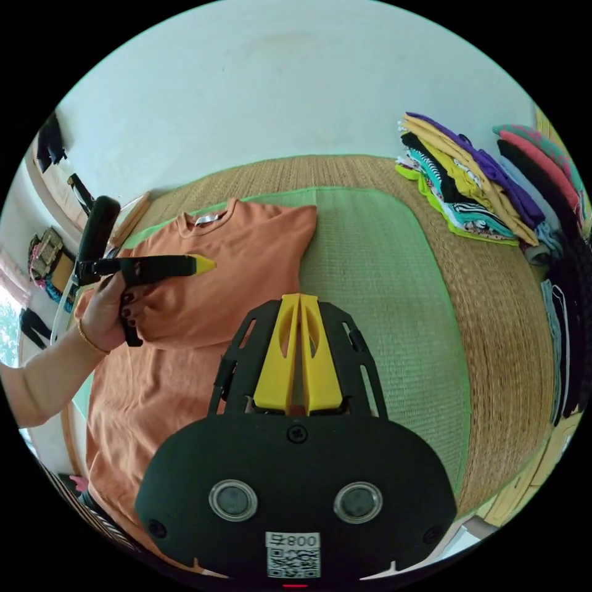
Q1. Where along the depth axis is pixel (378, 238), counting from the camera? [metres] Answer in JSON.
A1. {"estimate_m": 0.291}

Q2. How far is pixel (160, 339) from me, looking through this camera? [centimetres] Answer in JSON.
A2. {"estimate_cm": 25.6}

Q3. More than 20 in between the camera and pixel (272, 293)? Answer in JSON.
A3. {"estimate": false}

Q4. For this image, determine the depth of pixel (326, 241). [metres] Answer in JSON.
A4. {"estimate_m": 0.300}

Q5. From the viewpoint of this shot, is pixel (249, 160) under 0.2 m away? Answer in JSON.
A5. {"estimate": false}

